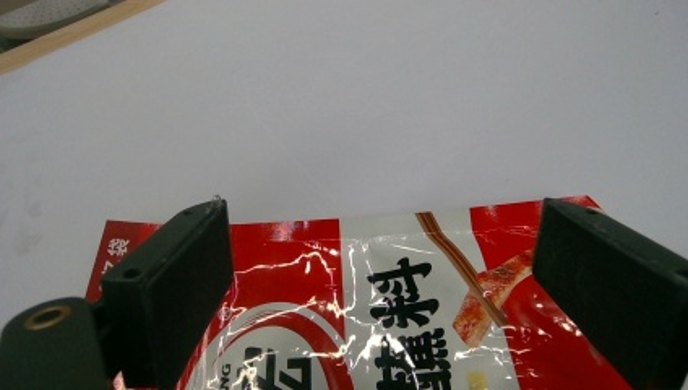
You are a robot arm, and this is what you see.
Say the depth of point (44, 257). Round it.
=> Approx. 0.17 meters.
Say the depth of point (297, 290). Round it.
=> Approx. 0.15 meters.
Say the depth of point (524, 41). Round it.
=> Approx. 0.25 meters.
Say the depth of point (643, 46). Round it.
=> Approx. 0.23 meters.
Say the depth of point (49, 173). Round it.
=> Approx. 0.21 meters.
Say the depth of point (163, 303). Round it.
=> Approx. 0.07 meters.
